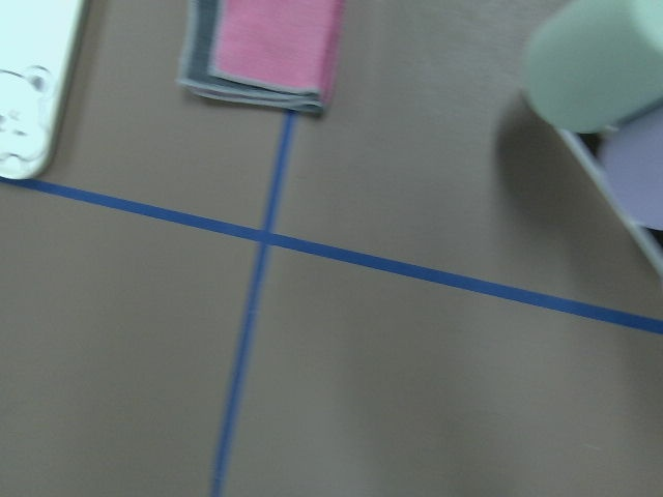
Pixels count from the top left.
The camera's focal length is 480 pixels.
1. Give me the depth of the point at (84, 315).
Approximately 43.3 centimeters.
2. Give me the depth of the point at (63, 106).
Approximately 44.6 centimeters.
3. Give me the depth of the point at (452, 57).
Approximately 38.4 centimeters.
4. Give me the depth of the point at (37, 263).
Approximately 44.4 centimeters.
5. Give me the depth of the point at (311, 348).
Approximately 39.4 centimeters.
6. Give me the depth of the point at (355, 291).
Approximately 39.0 centimeters.
